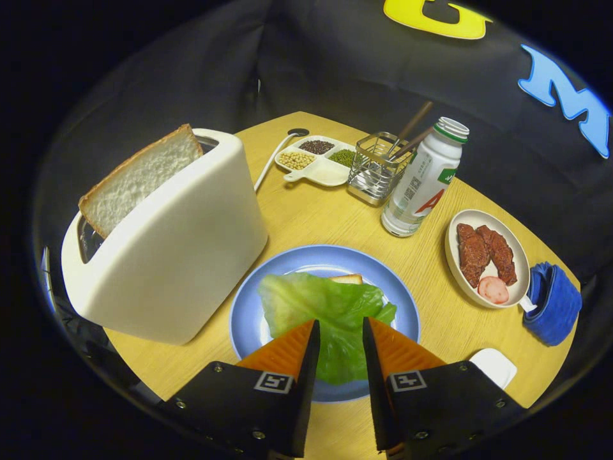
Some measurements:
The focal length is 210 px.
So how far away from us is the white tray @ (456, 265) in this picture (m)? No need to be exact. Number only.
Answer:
0.21
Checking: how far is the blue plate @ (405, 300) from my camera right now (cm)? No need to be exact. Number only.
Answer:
19
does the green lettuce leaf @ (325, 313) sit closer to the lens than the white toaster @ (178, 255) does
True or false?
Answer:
false
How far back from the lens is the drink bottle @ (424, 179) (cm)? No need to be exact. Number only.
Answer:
19
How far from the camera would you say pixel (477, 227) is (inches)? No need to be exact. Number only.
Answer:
11
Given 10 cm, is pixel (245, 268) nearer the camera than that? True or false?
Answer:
false
